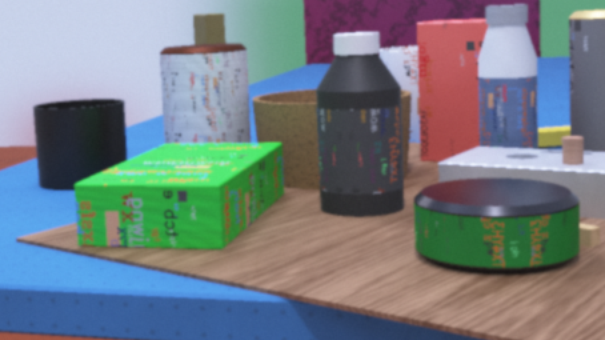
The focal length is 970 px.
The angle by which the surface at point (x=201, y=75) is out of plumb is 0°.
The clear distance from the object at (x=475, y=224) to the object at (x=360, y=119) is 7.4 centimetres.
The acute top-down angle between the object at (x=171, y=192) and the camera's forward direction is 12°.
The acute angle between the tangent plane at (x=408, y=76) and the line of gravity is 6°.
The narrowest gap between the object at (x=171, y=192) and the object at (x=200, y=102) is 6.2 centimetres.
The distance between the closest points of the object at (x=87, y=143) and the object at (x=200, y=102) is 3.2 centimetres.
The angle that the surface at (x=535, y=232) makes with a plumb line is 0°.
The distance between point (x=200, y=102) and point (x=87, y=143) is 9.8 centimetres.
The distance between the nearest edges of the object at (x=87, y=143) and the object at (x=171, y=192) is 7.4 centimetres.
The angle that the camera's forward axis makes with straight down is 80°.
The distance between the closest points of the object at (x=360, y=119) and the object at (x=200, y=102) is 14.2 centimetres.
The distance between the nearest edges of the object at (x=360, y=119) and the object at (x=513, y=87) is 10.2 centimetres.
